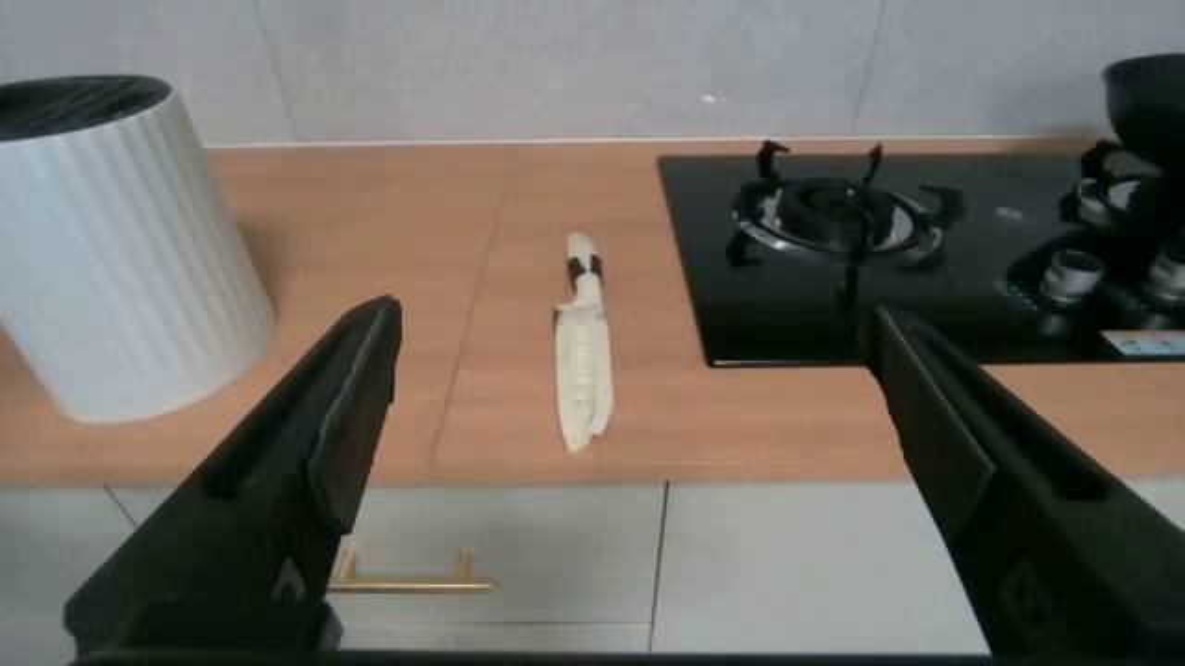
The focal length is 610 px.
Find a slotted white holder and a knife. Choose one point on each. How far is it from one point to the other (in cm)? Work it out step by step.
Slotted white holder: at (112, 241), depth ≈ 36.2 cm
Knife: at (582, 346), depth ≈ 48.8 cm
Offset across the image ≈ 28.9 cm
Depth offset = 48.8 − 36.2 = 12.6 cm
Total distance = √(offset across the image² + depth offset²) = √(28.9² + 12.6²) = 31.5 cm
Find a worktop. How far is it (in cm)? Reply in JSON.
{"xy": [371, 221], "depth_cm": 67.4}
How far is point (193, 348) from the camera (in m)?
0.424
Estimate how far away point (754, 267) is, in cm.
60.6
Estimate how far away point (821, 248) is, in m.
0.625
